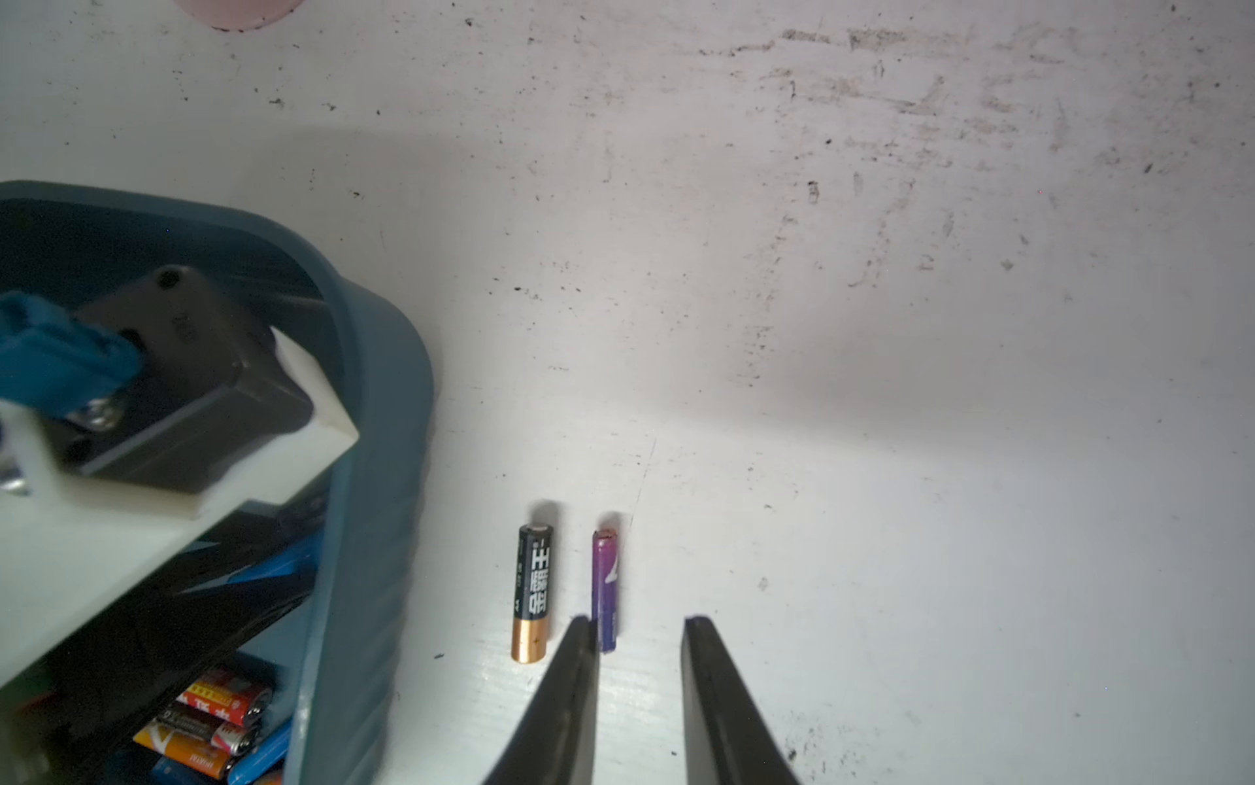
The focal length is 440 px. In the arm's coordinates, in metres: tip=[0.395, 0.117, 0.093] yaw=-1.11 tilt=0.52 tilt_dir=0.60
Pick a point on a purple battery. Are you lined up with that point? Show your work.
Purple battery: at (603, 538)
Going straight down, the gripper lands at: (648, 533)
Offset right in the picture: about -0.018 m
Offset up in the picture: about 0.000 m
Picture right, in the arm's axes = (cos(yaw), sin(yaw)) = (cos(-1.11), sin(-1.11)) = (0.445, -0.896)
Picture up, in the arm's axes = (-sin(yaw), cos(yaw)) = (0.896, 0.445)
Move = offset right * picture right + offset up * picture up = -0.018 * (0.445, -0.896) + 0.000 * (0.896, 0.445) = (-0.008, 0.016) m
New position = tip + move = (0.395, 0.117) + (-0.008, 0.016) = (0.387, 0.133) m
Length of the move = sqrt((-0.008)^2 + 0.016^2) = 0.018 m
Lined up (within 0.02 m)? 0.018 < 0.02, so yes
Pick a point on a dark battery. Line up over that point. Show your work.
Dark battery: at (529, 642)
Going straight down, the gripper lands at: (648, 533)
Offset right in the picture: about -0.046 m
Offset up in the picture: about -0.037 m
Picture right, in the arm's axes = (cos(yaw), sin(yaw)) = (cos(-1.11), sin(-1.11)) = (0.445, -0.896)
Picture up, in the arm's axes = (-sin(yaw), cos(yaw)) = (0.896, 0.445)
Move = offset right * picture right + offset up * picture up = -0.046 * (0.445, -0.896) + (-0.037) * (0.896, 0.445) = (-0.054, 0.025) m
New position = tip + move = (0.395, 0.117) + (-0.054, 0.025) = (0.341, 0.142) m
Length of the move = sqrt((-0.054)^2 + 0.025^2) = 0.060 m
Lined up to begin with (within 0.02 m)? 0.060 >= 0.02, so no
